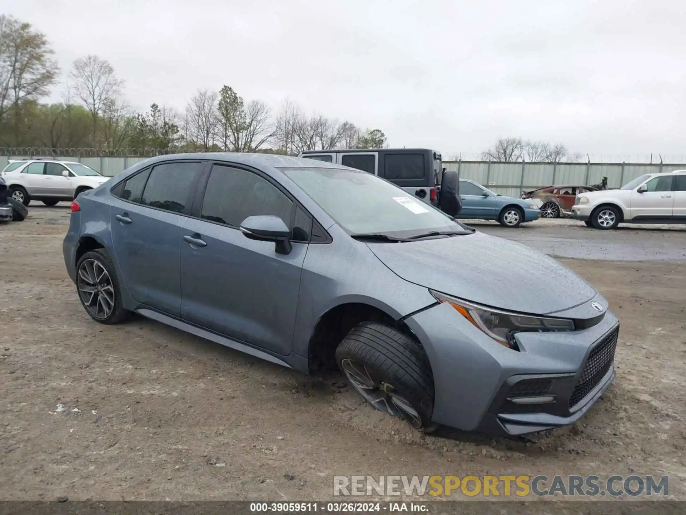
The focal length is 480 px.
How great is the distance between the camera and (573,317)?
2.46m

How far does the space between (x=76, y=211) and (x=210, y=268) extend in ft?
6.51

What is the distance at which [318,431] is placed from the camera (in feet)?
8.95

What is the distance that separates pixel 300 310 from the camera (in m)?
2.86

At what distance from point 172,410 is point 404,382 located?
4.75 feet

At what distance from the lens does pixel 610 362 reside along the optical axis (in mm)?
2875

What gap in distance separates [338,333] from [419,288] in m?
0.67

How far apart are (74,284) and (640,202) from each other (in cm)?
1392

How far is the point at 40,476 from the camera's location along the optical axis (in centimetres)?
225

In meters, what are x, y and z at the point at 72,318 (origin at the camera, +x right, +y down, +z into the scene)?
(-2.53, 0.57, 4.52)

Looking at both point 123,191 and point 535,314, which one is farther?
point 123,191

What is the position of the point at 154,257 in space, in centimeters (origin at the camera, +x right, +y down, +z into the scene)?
(-144, 0, 370)

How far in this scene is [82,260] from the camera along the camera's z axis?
14.2ft

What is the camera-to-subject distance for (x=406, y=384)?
241 cm

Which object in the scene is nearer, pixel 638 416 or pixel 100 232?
pixel 638 416

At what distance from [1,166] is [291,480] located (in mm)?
38191

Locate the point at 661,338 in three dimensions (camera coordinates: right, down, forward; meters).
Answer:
(2.81, 0.71, 4.28)

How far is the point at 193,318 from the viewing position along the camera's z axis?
3504 millimetres

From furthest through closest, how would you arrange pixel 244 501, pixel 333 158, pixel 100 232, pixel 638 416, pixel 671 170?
pixel 671 170, pixel 333 158, pixel 100 232, pixel 638 416, pixel 244 501

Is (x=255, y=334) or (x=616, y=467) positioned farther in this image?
(x=255, y=334)

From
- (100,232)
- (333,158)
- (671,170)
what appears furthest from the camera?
(671,170)

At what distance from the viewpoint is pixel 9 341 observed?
12.7 feet

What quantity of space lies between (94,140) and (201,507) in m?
57.4
